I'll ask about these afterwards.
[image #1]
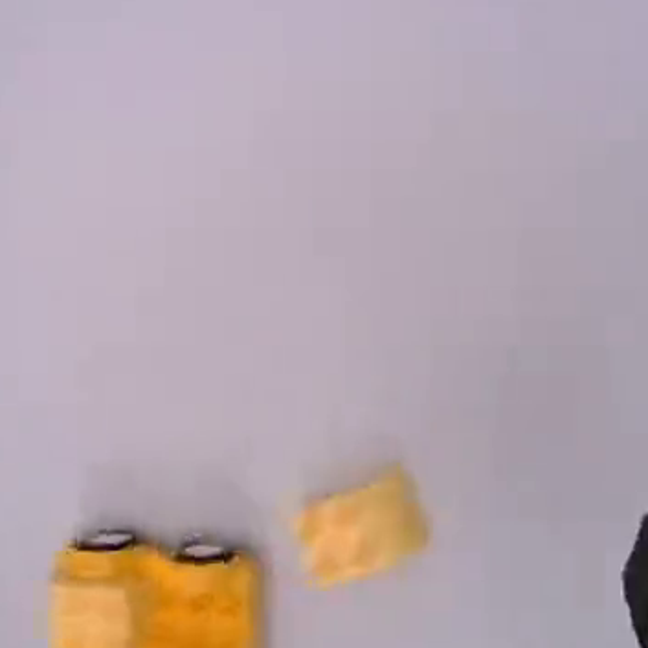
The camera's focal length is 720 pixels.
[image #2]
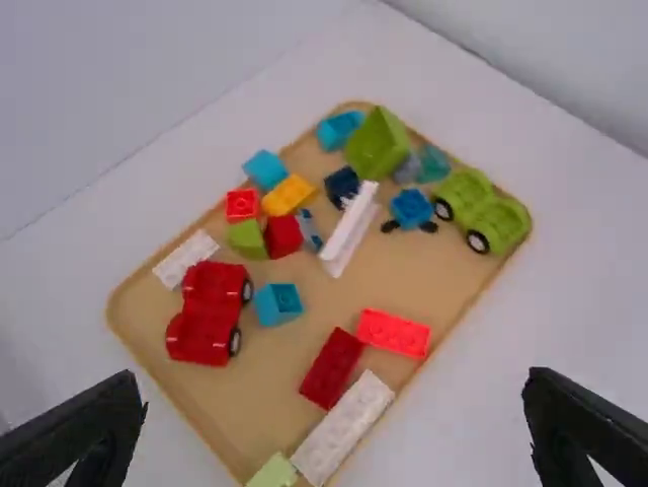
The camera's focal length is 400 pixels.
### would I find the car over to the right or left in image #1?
left

